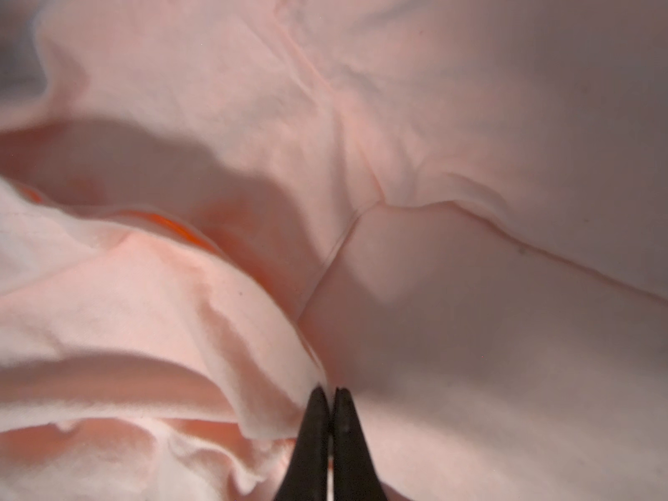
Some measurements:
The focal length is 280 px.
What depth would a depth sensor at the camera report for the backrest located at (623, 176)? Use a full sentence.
This photo doesn't show any backrest.

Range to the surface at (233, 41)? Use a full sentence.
The surface at (233, 41) sits 102 mm from the camera.

